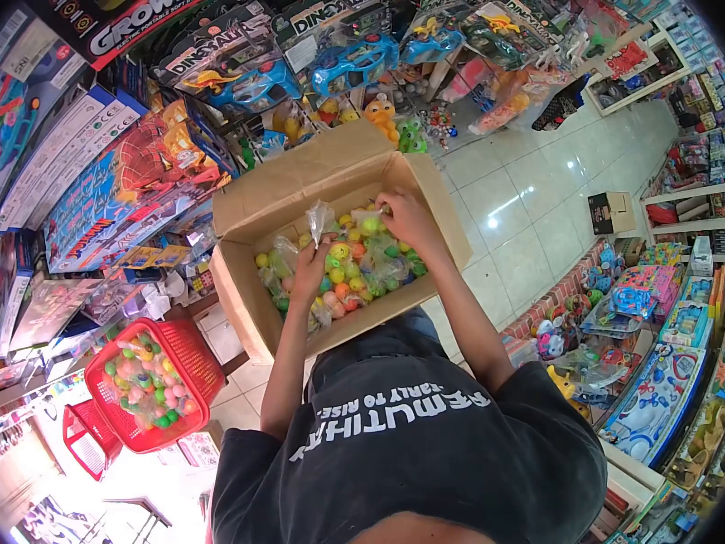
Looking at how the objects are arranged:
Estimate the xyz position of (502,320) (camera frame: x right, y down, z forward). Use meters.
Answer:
(0.840, 0.291, 1.511)

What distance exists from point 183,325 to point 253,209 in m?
0.388

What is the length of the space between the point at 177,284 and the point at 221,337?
0.399 meters

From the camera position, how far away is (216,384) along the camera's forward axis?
635 mm

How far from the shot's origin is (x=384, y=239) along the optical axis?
0.671 m

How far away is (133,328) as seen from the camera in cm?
47.3

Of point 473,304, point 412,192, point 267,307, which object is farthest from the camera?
point 267,307

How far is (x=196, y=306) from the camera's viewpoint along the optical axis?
758mm

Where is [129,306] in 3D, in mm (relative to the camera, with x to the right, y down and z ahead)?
(-1279, 192, 1131)

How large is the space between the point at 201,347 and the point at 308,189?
0.510m

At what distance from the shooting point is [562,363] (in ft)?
3.127

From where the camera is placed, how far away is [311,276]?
47.7 cm

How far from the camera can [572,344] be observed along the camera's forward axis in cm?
151.2

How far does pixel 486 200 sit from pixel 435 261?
1.255 metres

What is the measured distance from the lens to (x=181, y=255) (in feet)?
2.521

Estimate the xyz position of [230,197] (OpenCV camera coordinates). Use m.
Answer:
(-0.266, -0.151, 0.505)

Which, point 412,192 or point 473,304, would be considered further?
point 412,192

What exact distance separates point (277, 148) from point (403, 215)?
416mm

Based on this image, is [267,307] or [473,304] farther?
[267,307]

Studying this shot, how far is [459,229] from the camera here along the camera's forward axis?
59.5cm

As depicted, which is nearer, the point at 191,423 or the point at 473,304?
the point at 473,304

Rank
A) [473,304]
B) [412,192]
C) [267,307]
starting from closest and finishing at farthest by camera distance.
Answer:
[473,304]
[412,192]
[267,307]

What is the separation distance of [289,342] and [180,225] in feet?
1.780
